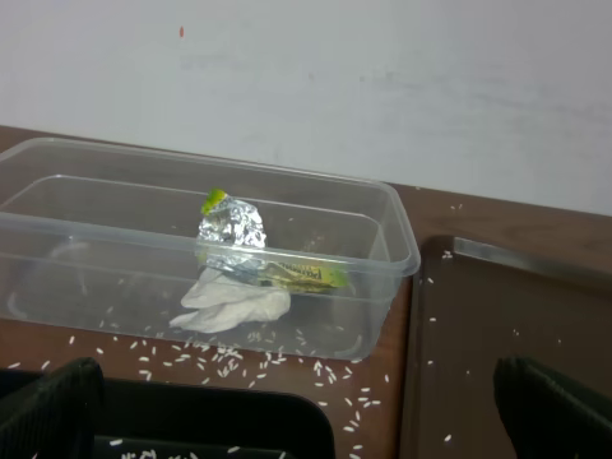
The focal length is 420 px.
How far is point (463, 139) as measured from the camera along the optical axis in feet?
1.940

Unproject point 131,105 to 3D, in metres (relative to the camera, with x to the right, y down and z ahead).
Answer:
(-0.248, -0.177, 0.585)

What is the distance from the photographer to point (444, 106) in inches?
22.41

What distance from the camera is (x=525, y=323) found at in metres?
0.383

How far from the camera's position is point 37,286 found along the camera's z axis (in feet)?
0.920

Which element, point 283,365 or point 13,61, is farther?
point 13,61

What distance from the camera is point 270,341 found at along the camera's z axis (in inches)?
12.02

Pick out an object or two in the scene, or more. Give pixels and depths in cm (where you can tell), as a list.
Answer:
- black tray (223,415): 23.2 cm
- clear tub (7,205)
- crumpled wrapper (232,230): 36.9 cm
- brown serving tray (528,320): 38.5 cm

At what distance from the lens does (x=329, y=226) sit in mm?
379

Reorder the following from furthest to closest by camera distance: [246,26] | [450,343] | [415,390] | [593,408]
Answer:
[246,26] > [450,343] > [415,390] > [593,408]

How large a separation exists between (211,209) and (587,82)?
52.2 centimetres

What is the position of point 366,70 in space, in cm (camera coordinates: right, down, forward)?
(8.0, -21.1, 55.0)

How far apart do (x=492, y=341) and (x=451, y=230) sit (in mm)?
194

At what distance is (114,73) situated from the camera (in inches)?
22.18

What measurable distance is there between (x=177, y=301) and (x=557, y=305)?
36.5 centimetres

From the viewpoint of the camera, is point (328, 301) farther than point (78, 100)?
No

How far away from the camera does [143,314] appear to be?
0.964ft

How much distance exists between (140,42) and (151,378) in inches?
17.72
